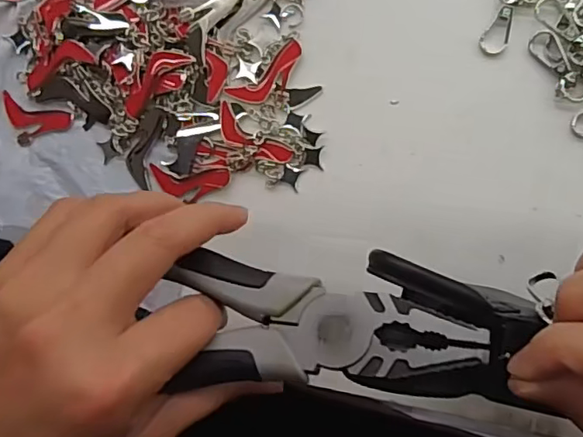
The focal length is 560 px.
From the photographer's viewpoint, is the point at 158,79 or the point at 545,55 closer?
the point at 545,55

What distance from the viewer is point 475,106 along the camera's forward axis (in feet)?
0.92

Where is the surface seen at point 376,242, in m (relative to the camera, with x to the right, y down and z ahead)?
(0.043, 0.012, 0.285)

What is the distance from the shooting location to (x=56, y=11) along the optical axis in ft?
1.03

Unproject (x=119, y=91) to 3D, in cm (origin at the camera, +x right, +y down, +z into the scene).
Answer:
(-9.6, -7.1, 30.8)

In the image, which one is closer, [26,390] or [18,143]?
[26,390]

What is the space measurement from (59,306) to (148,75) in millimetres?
167

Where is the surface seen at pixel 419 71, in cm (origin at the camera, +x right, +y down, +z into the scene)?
(6.6, -7.7, 28.5)

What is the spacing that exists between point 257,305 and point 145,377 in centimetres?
4.8

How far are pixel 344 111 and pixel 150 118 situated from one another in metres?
0.11

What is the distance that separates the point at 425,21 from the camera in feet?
0.94

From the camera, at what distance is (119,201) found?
0.21m

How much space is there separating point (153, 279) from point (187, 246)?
17mm

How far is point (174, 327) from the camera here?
0.625 ft

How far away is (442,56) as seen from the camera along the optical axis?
11.13 inches

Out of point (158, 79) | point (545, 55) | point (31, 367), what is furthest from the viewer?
point (158, 79)

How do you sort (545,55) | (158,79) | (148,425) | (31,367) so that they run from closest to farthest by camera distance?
(31,367) < (148,425) < (545,55) < (158,79)

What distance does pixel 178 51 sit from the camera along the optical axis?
0.30m

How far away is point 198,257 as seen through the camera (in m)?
0.22

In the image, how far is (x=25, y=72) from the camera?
32.0 centimetres

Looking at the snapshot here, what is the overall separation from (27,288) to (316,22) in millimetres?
197

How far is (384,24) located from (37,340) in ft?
0.73

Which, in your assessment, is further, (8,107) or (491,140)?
(8,107)
